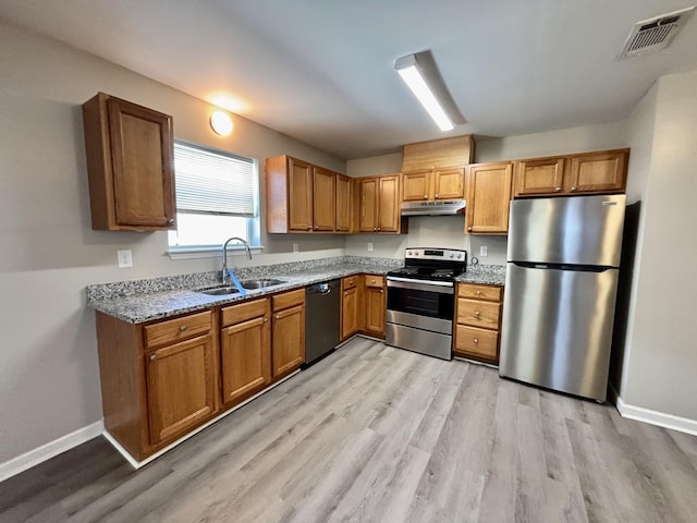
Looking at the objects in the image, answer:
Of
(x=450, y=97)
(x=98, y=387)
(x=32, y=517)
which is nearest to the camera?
(x=32, y=517)

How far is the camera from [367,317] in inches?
149

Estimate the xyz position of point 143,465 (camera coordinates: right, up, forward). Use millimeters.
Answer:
(-1242, -1235, 1731)

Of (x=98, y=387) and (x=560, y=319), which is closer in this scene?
(x=98, y=387)

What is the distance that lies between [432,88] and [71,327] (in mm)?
3063

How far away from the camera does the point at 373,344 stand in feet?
11.9

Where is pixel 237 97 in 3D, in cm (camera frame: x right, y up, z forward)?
(-94, 139, 244)

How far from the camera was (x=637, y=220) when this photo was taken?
229 centimetres

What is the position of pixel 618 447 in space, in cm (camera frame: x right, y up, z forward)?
(183, -126, 194)

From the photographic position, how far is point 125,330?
1.69 m

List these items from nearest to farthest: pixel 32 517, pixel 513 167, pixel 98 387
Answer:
pixel 32 517 < pixel 98 387 < pixel 513 167

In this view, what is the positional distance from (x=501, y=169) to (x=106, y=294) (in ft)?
12.2

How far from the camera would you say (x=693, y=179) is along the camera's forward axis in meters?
2.02

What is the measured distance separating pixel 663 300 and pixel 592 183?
1.19m

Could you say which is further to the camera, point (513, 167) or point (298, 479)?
point (513, 167)

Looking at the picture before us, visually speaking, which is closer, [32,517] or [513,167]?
[32,517]

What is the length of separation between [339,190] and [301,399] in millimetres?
2546

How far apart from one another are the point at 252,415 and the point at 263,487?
69 centimetres

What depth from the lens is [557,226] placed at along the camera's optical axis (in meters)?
2.47

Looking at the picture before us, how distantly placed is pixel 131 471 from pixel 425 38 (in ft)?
10.2

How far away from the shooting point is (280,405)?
2348mm

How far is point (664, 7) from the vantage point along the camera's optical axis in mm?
1418

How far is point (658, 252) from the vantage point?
7.04ft
